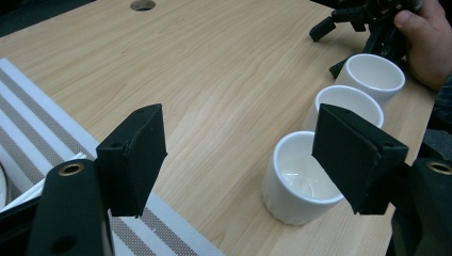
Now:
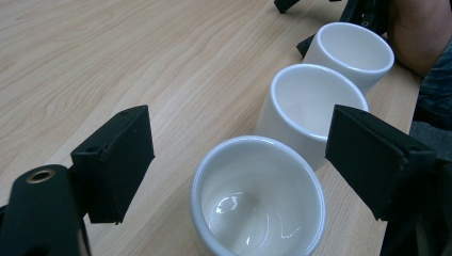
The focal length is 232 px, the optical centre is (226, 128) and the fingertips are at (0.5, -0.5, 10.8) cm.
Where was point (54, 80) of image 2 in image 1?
[154, 96]
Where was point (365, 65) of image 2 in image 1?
[382, 85]
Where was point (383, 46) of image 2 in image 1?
[396, 70]
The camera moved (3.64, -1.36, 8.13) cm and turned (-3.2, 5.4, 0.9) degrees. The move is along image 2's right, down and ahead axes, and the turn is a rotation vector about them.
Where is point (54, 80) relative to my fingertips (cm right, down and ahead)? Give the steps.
Match in image 1: (154, 96)
Lens distortion: small
Corrected for the turn = (154, 96) rotated by (3.2, -5.4, -0.9) degrees = (128, 83)
Disparity in x = 128 − 54 = 74 px
Pixels from centre = 128 − 226 = -98 px
Depth = (focal length × move right − pixels from centre × move ahead) / disparity = (232 × 3.64 − (-98) × 8.13) / 74 = (844.48 − (-796.74)) / 74 = 1641.22 / 74 = 22.2 cm
Right of the camera = (x − centre x) × depth / focal length = (54 − 226) × 22.2 / 232 = -16.5 cm
Down from the camera = (y − centre y) × depth / focal length = (80 − 128) × 22.2 / 232 = -4.6 cm
From the fingertips = (right, down, depth) − fingertips = (-16.5, -4.6, 22.2) − (0.5, -0.5, 10.8) = (-17.0, -4.1, 11.4) cm
Between the fingers? no
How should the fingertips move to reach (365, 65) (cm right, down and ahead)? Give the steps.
Match in image 1: (382, 85)
Lens distortion: small, but the point shifts too little to triangulate reliably
Depth by eye ≈ 19.7 cm
Right of the camera = (x − centre x) × depth / focal length = (365 − 226) × 19.7 / 232 = 11.8 cm
Down from the camera = (y − centre y) × depth / focal length = (65 − 128) × 19.7 / 232 = -5.3 cm
From the fingertips = (right, down, depth) − fingertips = (11.8, -5.3, 19.7) − (0.5, -0.5, 10.8) = (11.3, -4.8, 8.9) cm
Between the fingers? no
